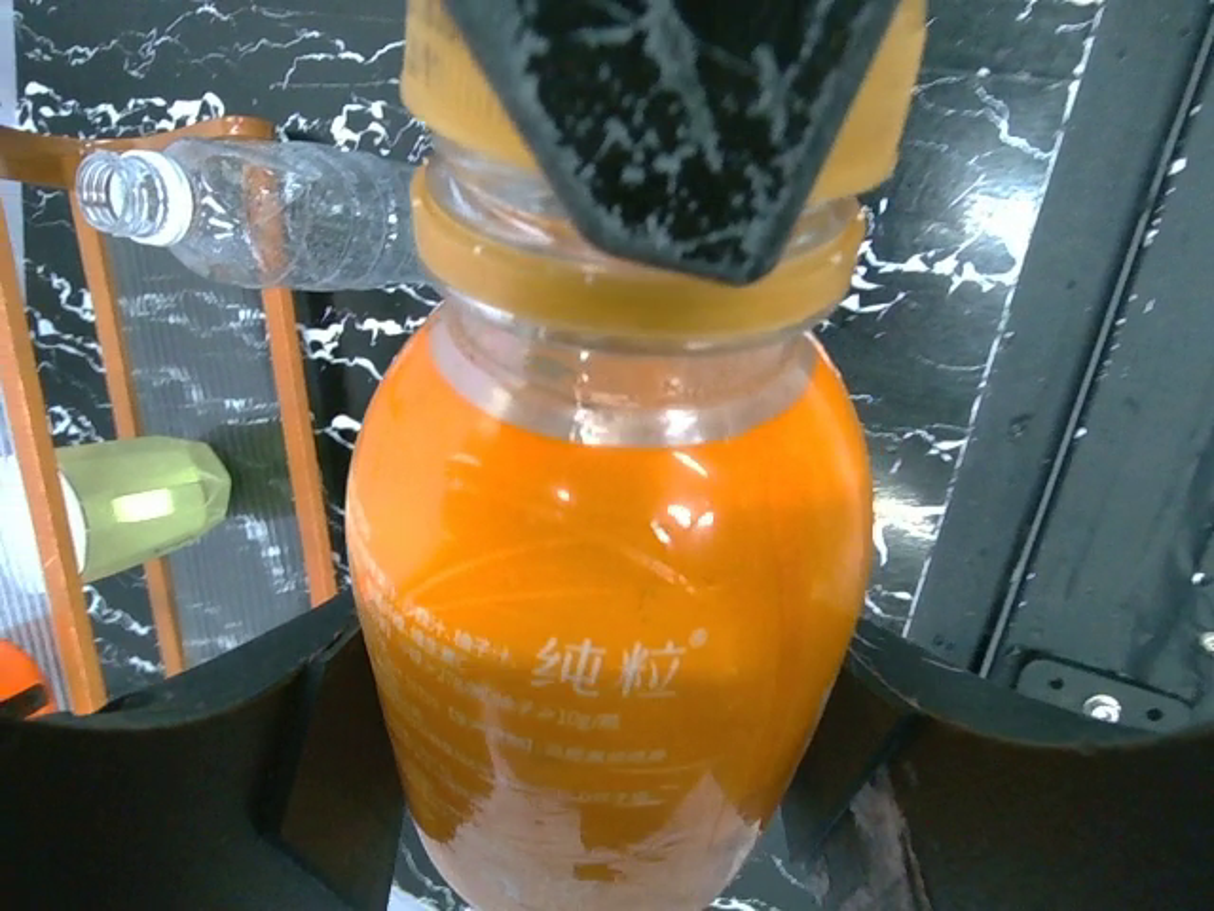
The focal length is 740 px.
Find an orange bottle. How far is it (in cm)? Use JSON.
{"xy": [609, 507], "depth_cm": 6.6}
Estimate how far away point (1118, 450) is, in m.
0.323
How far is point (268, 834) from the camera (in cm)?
7.4
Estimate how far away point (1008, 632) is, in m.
0.356
